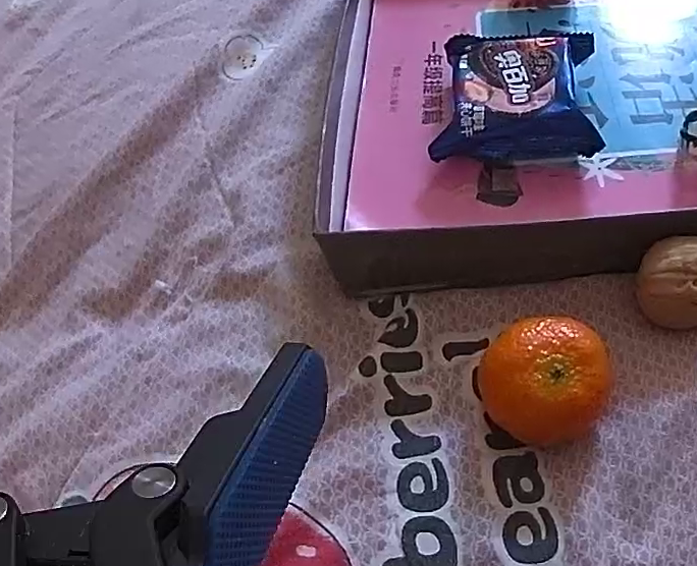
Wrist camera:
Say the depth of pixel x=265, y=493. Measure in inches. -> approx. 3.8in
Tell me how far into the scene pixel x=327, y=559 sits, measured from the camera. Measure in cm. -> approx. 18.0cm
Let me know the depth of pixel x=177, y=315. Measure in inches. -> approx. 9.6in
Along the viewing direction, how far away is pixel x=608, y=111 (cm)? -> approx. 25.0cm
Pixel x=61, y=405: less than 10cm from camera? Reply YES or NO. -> NO
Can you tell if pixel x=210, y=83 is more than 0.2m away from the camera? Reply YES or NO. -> YES
